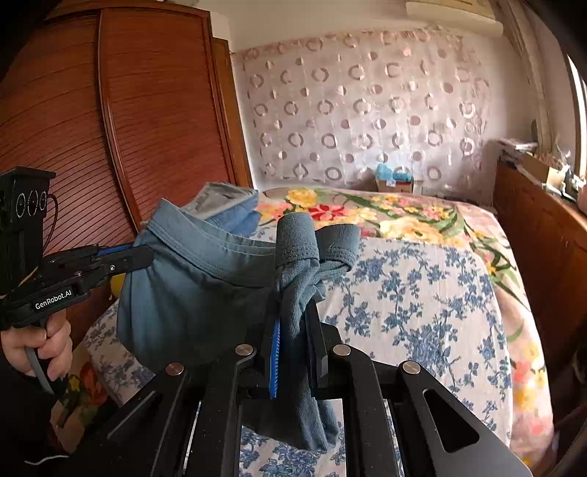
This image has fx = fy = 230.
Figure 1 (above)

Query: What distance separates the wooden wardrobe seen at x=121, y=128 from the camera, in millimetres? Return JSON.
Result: {"result_mm": 596}
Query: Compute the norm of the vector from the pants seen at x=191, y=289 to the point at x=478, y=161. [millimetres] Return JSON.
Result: {"result_mm": 2141}
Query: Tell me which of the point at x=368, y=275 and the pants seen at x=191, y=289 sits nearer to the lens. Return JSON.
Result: {"result": "pants seen at x=191, y=289"}
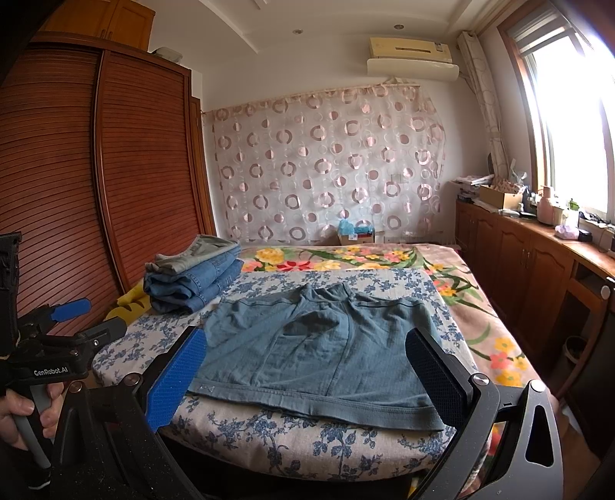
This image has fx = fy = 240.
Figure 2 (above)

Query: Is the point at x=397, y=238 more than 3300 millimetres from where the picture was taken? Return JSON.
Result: {"result": false}
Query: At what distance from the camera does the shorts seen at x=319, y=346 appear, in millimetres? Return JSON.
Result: {"result_mm": 308}
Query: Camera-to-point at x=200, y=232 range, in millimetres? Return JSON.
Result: {"result_mm": 1390}
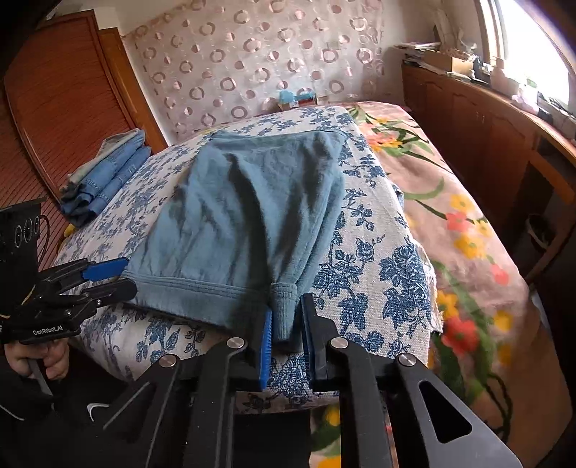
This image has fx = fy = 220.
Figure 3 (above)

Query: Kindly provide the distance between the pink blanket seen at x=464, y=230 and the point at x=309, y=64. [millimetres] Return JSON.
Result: {"result_mm": 1800}
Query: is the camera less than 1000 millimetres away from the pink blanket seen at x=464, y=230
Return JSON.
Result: {"result": true}
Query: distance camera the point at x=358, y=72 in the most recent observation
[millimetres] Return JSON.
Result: {"result_mm": 1394}
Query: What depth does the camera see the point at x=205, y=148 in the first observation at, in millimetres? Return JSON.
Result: {"result_mm": 1015}
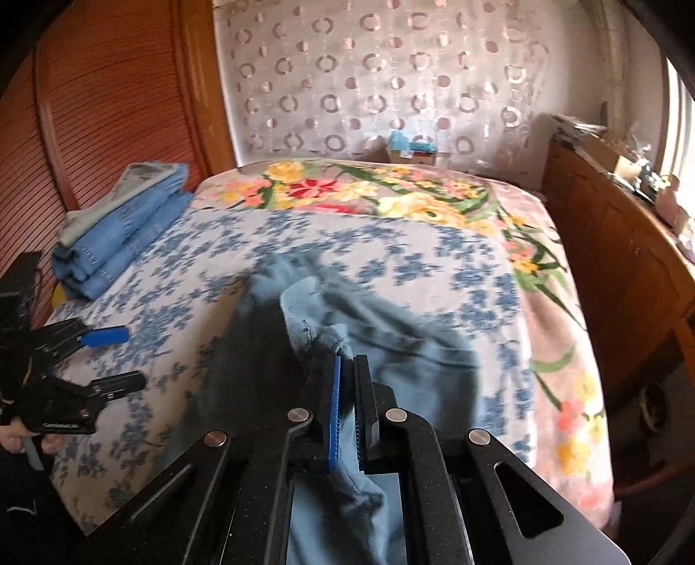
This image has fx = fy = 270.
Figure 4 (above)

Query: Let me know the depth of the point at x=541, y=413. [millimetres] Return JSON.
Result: {"result_mm": 377}
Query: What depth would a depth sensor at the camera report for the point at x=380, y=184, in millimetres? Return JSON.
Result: {"result_mm": 989}
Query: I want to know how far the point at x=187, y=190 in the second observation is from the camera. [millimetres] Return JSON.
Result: {"result_mm": 1250}
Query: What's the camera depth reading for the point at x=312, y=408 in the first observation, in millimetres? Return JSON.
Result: {"result_mm": 96}
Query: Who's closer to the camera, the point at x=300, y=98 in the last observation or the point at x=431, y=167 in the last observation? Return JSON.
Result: {"result": "point at x=431, y=167 in the last observation"}
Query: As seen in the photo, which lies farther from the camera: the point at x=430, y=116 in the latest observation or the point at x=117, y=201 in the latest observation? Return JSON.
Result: {"result": "point at x=430, y=116 in the latest observation"}
